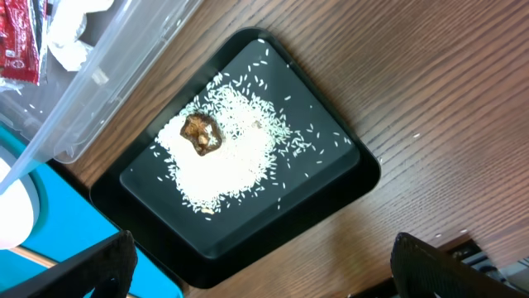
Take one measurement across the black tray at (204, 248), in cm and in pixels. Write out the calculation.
Physical size ≈ 19.7 cm
Opposite edges: (167, 105), (300, 232)
Apparent size = √((300 - 167)² + (232 - 105)²) = 184 px
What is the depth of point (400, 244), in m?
0.09
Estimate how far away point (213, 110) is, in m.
0.28
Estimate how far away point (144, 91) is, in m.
0.28
